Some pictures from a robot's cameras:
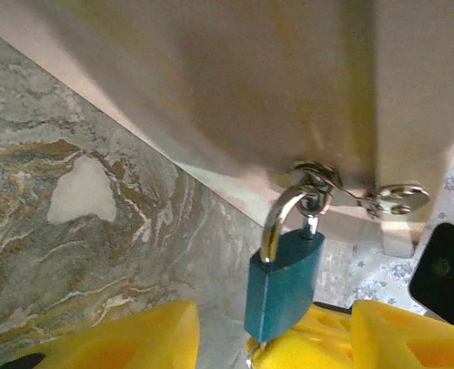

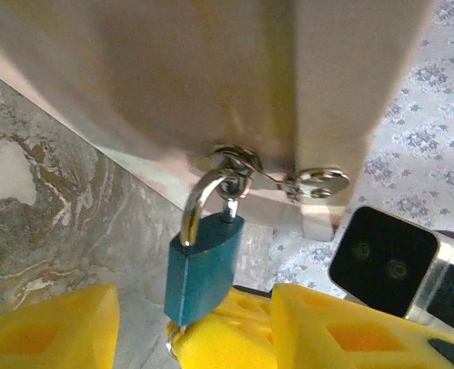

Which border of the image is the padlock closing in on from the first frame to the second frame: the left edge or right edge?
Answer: Left edge
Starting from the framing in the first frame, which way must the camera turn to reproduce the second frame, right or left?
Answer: Right
